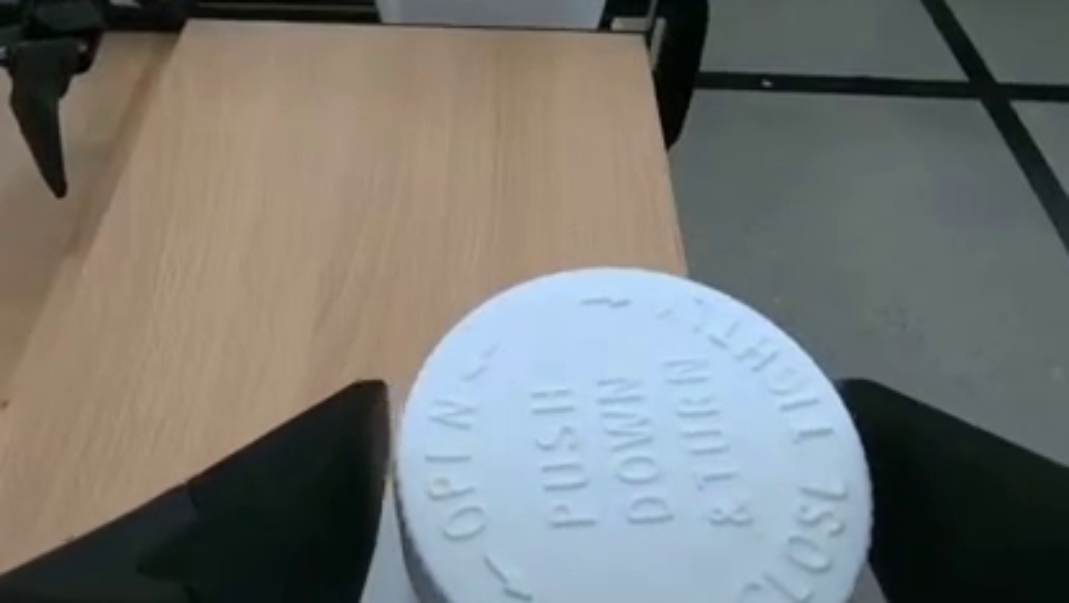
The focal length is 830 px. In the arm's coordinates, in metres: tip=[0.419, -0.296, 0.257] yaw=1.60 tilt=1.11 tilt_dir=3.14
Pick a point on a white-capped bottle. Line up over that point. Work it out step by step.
White-capped bottle: pixel (629, 475)
Where the gripper would land: (608, 412)
Error right in the image ≈ -0.001 m
Error up in the image ≈ -0.018 m
Image right, in the arm's axes = (cos(yaw), sin(yaw)) = (cos(1.60), sin(1.60)) = (-0.029, 1.000)
Image up, in the arm's axes = (-sin(yaw), cos(yaw)) = (-1.000, -0.029)
Move = error right × image right + error up × image up = -0.001 × (-0.029, 1.000) + (-0.018) × (-1.000, -0.029) = (0.018, 0.000) m
Goal = tip + move = (0.419, -0.296) + (0.018, 0.000) = (0.437, -0.296) m
Distance to move = √(0.018² + 0.000²) = 0.018 m
Lined up before moving (within 0.02 m)? 0.018 < 0.02, so yes
